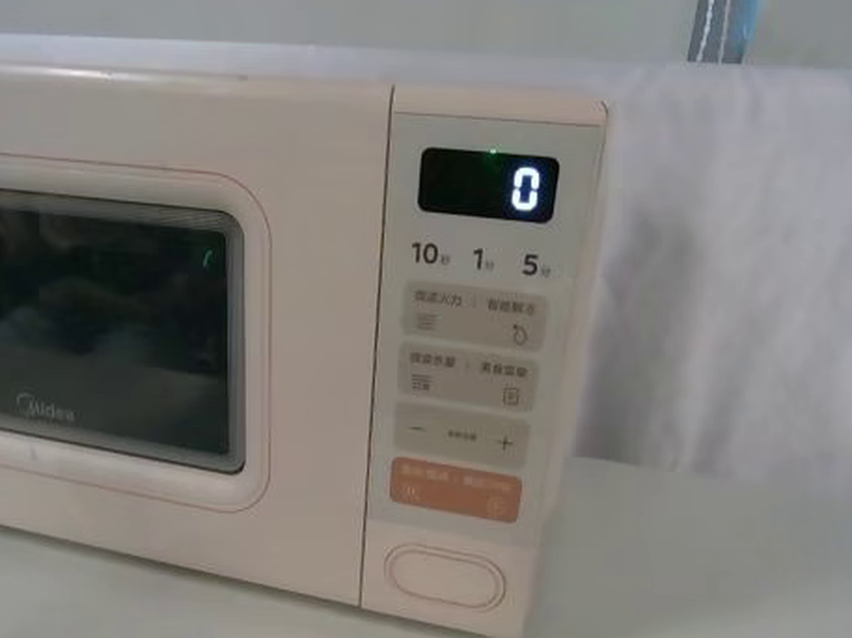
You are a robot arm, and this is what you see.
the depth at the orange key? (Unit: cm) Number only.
32.7
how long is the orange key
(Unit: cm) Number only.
5.8
